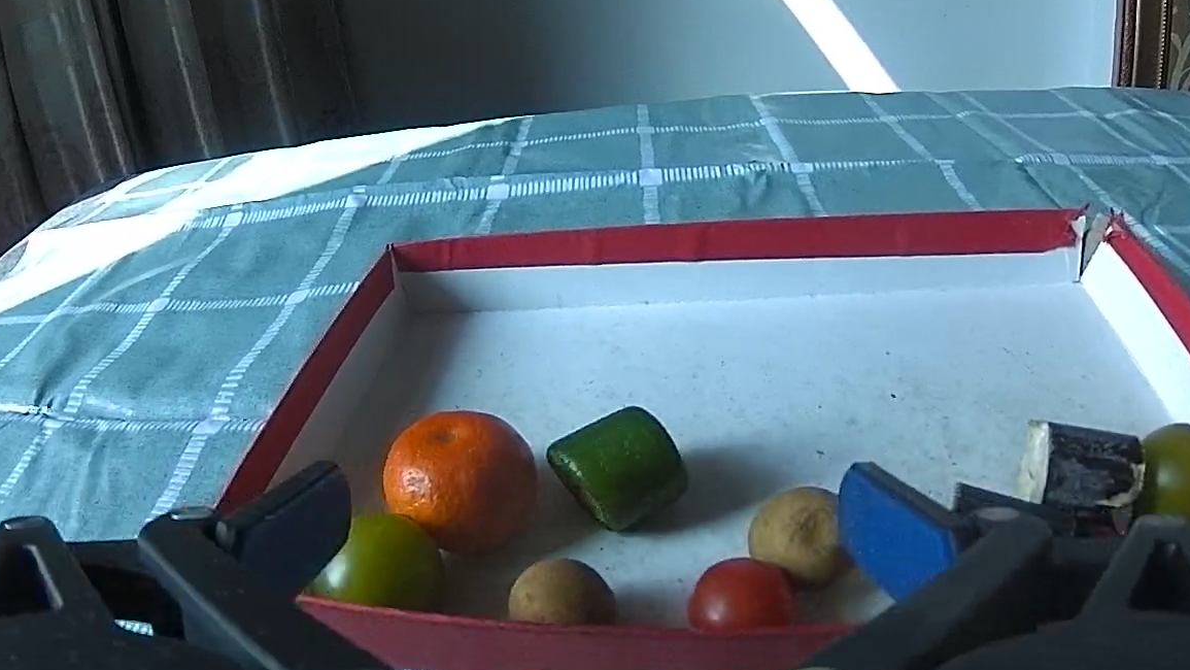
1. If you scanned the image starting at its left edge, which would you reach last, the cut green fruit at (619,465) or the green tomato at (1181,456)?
the green tomato
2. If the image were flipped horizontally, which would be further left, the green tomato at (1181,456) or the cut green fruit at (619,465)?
the green tomato
